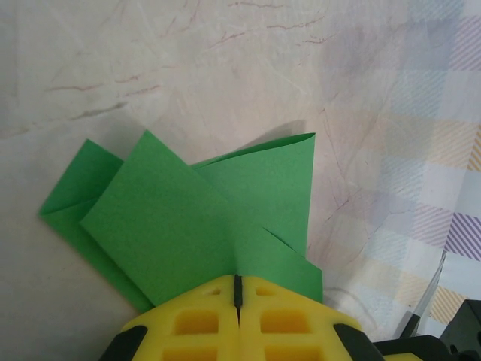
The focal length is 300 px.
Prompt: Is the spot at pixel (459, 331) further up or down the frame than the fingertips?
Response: down

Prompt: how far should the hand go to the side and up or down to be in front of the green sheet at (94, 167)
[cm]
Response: 2.7 to the left, 5.1 up

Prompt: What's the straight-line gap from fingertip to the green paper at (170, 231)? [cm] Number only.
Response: 3.8

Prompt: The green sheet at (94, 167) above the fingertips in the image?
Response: yes

